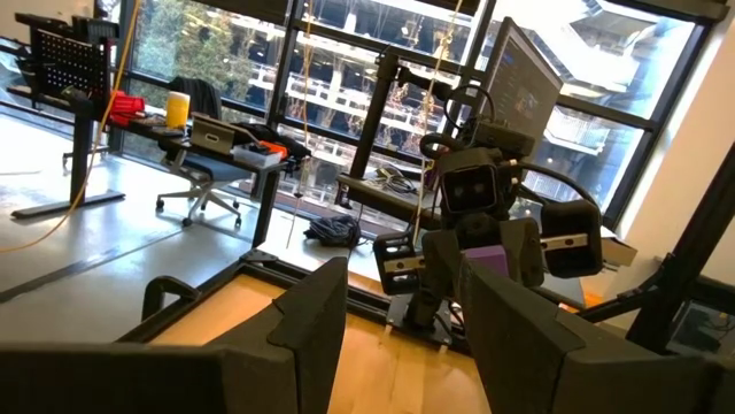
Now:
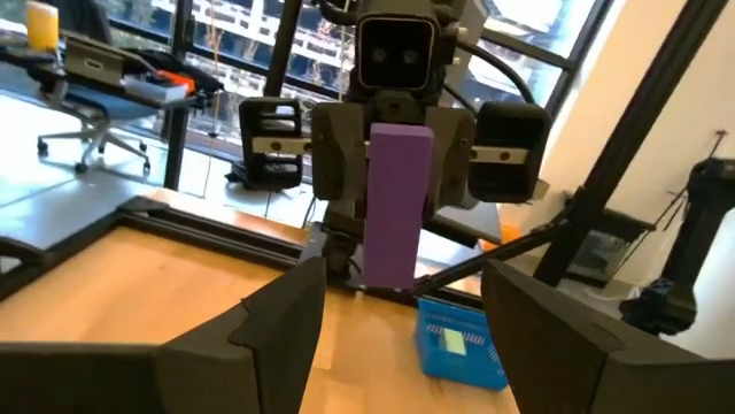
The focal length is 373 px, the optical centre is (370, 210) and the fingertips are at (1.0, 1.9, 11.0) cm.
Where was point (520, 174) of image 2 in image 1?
[587, 252]
